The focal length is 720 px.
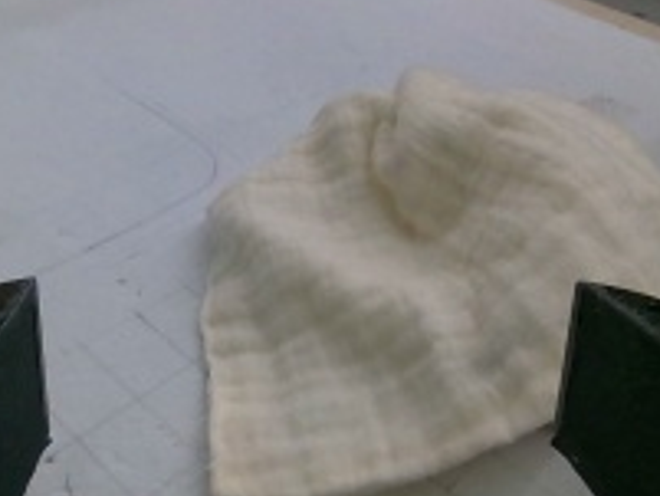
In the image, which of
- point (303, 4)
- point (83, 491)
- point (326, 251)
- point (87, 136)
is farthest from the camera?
point (303, 4)

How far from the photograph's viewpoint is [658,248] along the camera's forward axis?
0.605 ft

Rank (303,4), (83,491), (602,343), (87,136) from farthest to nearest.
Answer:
(303,4), (87,136), (83,491), (602,343)

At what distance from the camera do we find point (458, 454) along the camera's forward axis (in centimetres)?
16.4

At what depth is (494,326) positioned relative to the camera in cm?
17.6

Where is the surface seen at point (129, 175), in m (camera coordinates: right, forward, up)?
(-0.074, 0.256, 0.027)

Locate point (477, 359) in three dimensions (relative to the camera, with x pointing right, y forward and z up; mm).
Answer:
(34, 173, -27)

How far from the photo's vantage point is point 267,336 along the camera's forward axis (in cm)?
20.4

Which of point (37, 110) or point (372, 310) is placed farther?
point (37, 110)

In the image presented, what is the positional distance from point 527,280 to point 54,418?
120mm

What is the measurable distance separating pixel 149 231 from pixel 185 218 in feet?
0.048

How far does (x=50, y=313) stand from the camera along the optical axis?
0.196 meters

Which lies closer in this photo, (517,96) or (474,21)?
(517,96)

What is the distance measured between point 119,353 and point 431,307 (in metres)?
0.084

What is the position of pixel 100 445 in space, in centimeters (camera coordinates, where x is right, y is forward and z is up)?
(-5.6, 16.6, -4.8)

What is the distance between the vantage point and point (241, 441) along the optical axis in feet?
0.576

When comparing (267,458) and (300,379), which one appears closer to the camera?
(267,458)

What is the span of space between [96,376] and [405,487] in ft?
0.277

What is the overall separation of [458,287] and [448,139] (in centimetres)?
4.3

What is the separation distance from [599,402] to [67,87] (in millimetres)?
266

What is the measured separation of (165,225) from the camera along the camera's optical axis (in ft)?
0.780

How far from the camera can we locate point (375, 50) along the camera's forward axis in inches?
15.32

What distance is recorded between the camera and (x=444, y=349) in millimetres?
174
